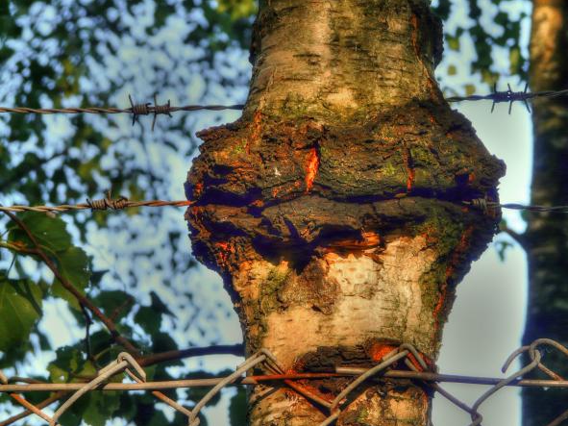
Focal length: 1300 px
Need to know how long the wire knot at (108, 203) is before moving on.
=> ~2.5 cm
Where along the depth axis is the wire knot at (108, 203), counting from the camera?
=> ~78.2 cm
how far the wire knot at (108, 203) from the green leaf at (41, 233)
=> ~12.8 cm
